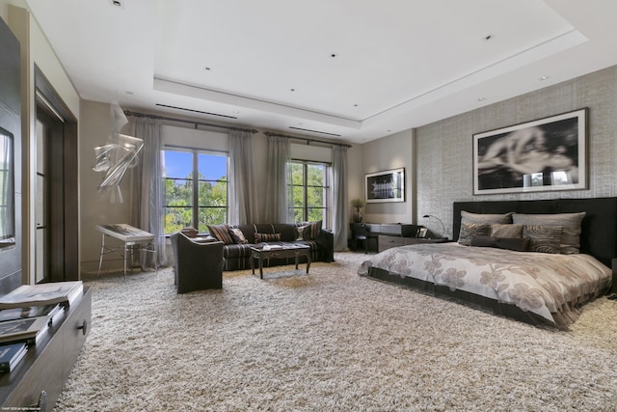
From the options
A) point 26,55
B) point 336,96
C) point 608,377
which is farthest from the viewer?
point 336,96

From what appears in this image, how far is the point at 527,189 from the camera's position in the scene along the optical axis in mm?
4441

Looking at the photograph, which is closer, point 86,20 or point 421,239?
point 86,20

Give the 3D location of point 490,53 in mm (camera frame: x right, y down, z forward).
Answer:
(2249, -1885, 3631)

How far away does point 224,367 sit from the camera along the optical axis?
1859 millimetres

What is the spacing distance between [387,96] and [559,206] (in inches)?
119

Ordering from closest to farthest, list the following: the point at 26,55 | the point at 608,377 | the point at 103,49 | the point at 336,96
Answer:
the point at 608,377 < the point at 26,55 < the point at 103,49 < the point at 336,96

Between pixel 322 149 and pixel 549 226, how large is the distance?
4.68 meters

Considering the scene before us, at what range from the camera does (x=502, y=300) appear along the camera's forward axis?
8.96 ft

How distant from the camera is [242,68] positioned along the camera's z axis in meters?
4.04

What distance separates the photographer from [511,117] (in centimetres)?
464

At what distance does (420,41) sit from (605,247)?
11.0 feet

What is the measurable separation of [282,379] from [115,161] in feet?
13.5

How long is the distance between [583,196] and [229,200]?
5.61 meters

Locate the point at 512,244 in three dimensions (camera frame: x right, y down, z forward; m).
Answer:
(2.60, 0.49, 3.75)

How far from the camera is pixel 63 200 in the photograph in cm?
398

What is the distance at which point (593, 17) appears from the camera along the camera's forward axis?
8.73ft

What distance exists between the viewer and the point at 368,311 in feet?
9.38

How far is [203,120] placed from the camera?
5684mm

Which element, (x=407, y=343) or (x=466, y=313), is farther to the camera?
(x=466, y=313)

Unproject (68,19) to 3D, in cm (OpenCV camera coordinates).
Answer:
(-221, -172, 271)

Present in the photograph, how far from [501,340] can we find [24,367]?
2.81 meters

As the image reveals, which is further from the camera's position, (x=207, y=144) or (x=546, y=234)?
(x=207, y=144)
